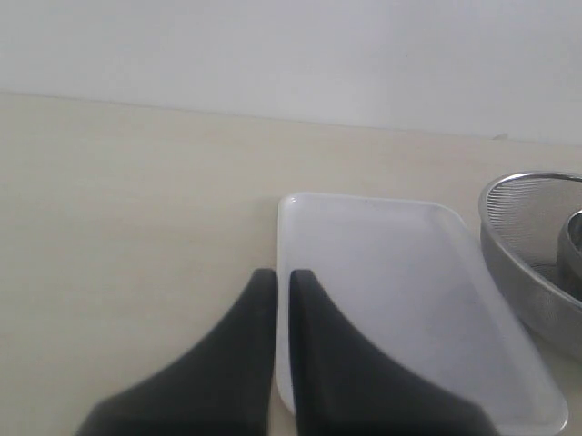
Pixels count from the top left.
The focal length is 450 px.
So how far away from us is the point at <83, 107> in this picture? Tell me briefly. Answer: The depth of the point at <83, 107> is 603 millimeters.
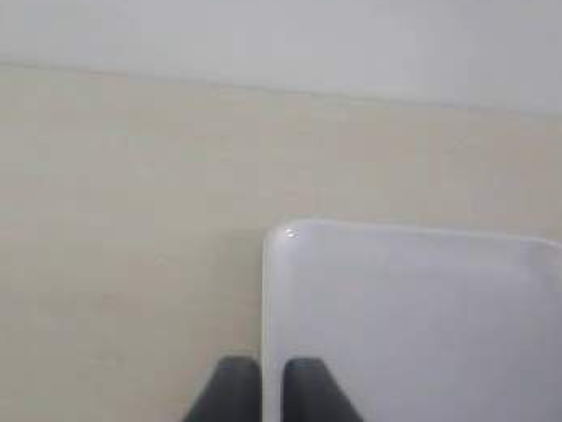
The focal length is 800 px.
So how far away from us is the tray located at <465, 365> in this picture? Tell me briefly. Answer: The depth of the tray located at <465, 365> is 397 millimeters.
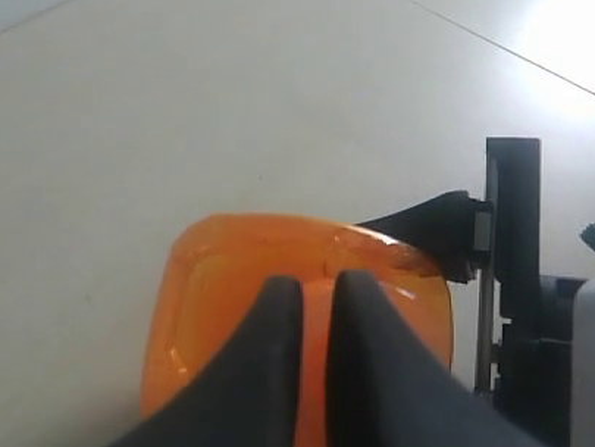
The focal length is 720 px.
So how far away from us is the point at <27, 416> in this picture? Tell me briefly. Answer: The depth of the point at <27, 416> is 372 millimeters.
